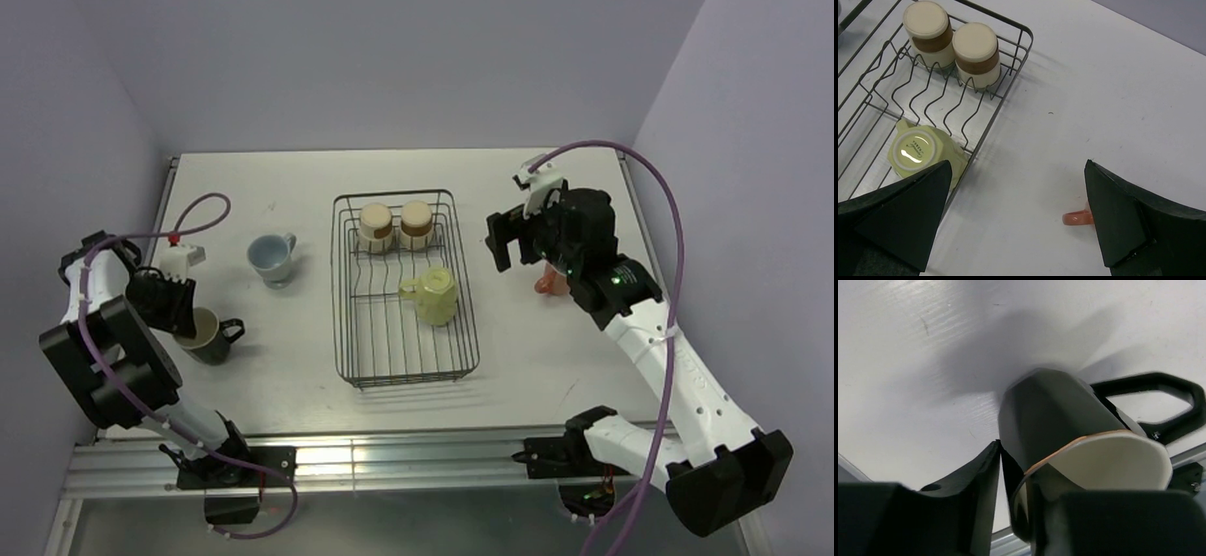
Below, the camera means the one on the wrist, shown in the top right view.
Q: Please tell me the depth of the surface at x=976, y=200 as seen from the camera. (in meters)
A: 0.386
Q: Give me the range from the camera to the surface at x=1138, y=57. (in meters)
A: 0.476
Q: Tell me the distance between the rack near x=999, y=96 and the surface at x=1116, y=124. (in meters)
A: 0.224
Q: Need depth of the surface at x=952, y=150 from the camera. (in meters)
A: 0.297
Q: What is the true 3D distance from the surface at x=976, y=200 to the surface at x=1046, y=147 (meters)?
A: 0.150
